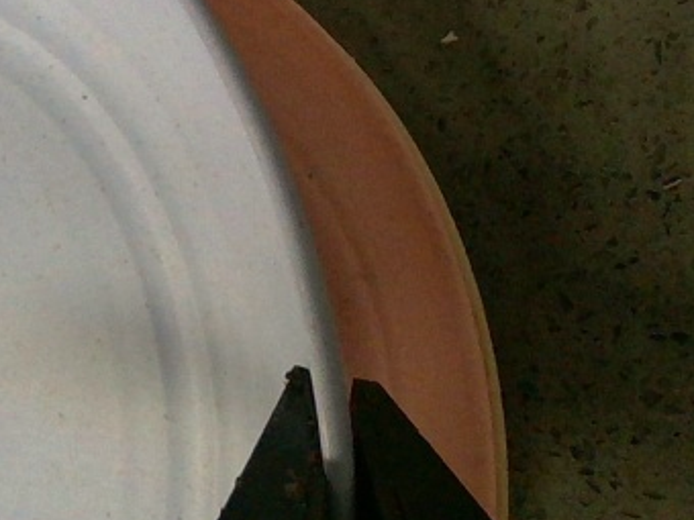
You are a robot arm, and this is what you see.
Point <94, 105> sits 125 mm from the camera.
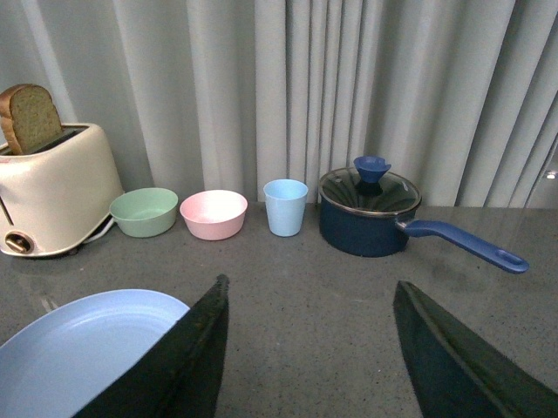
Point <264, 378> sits 370 mm from the camera.
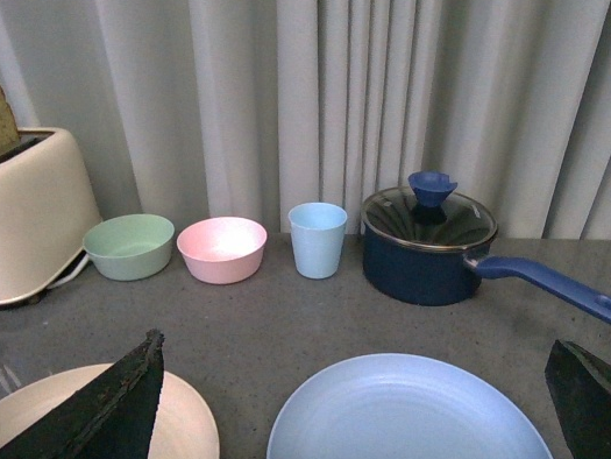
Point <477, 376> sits 464 mm from the camera.
